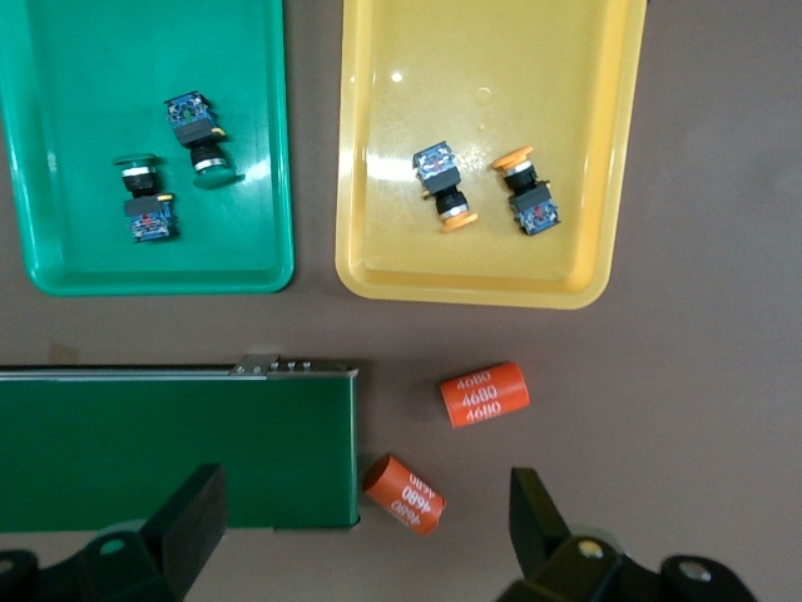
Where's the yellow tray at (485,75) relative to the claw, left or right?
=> Right.
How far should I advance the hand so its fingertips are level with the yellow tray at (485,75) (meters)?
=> 0.322 m.
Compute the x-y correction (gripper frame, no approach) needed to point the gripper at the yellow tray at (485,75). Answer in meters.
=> Right: 0.091 m / up: 0.239 m.
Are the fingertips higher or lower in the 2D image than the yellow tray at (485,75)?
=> Lower.
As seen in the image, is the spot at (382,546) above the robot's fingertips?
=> No.
